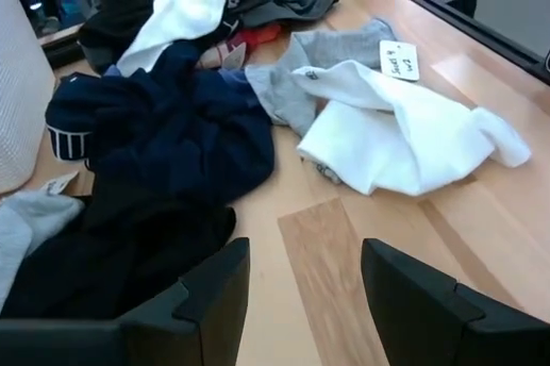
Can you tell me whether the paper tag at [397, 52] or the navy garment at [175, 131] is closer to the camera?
The navy garment, I think.

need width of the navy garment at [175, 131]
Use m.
Around 0.178m, I'd say.

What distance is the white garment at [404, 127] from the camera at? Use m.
0.214m from the camera.

